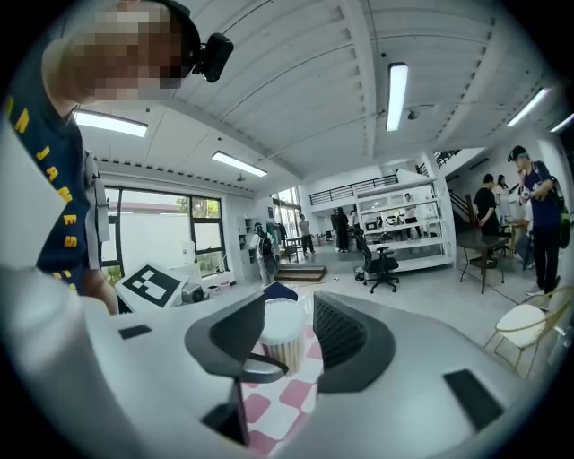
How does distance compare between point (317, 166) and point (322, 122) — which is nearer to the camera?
point (322, 122)

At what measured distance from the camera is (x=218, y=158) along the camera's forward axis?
184.6cm

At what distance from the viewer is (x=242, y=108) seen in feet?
4.64

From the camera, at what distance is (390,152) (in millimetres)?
2603

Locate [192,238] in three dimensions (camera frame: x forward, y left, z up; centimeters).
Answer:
(300.7, 240.2, -33.7)

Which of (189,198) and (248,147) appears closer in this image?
(248,147)

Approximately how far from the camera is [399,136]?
209.8 cm

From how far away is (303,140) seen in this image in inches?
87.07

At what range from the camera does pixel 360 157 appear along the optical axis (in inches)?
118.06

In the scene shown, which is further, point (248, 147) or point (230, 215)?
point (230, 215)

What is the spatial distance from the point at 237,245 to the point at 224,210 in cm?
113.8

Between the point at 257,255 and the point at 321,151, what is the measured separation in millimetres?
2815

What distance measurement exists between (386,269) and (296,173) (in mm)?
2968

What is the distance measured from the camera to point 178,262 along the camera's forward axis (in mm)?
2615

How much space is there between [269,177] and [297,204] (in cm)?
237.4

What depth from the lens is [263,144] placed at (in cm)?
227.9

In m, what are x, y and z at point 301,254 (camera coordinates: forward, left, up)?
(5.077, -0.554, -1.092)

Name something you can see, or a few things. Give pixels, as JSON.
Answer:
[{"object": "white lid", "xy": [282, 324]}]
